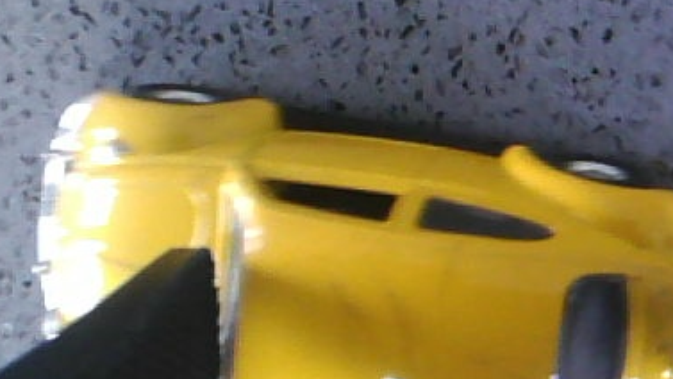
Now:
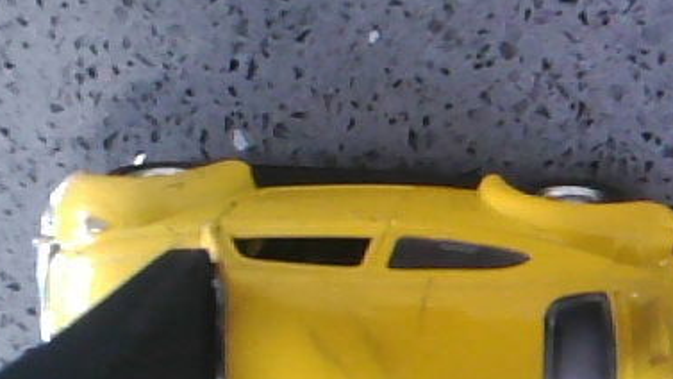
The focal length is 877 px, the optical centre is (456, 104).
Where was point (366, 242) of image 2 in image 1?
moved
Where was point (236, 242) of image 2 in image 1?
moved
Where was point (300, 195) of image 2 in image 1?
moved
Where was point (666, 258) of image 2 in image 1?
moved
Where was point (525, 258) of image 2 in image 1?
moved
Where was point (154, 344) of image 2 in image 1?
on the gripper
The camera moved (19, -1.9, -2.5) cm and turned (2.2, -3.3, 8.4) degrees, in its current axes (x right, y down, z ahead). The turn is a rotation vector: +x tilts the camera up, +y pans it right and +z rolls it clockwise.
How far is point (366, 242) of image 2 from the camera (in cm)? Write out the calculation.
Same point in image 1: it moved, so can't triangulate
Estimated depth ≈ 11.4 cm
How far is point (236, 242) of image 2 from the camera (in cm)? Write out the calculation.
Same point in image 1: it moved, so can't triangulate
Estimated depth ≈ 11.3 cm
